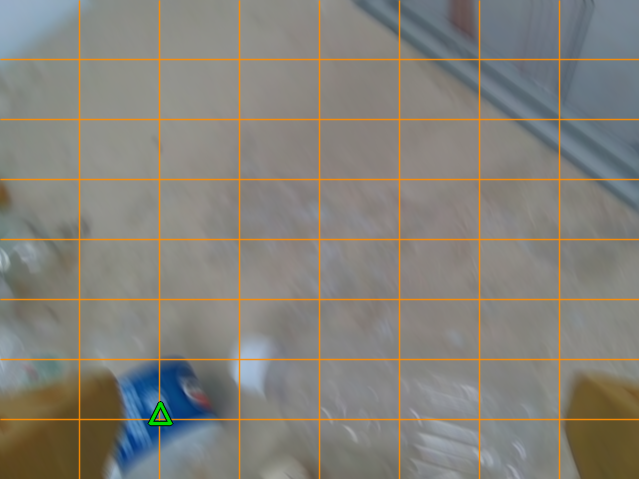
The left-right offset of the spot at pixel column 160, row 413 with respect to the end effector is 10.0cm left.
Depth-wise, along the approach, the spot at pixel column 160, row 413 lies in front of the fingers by 10.3cm.
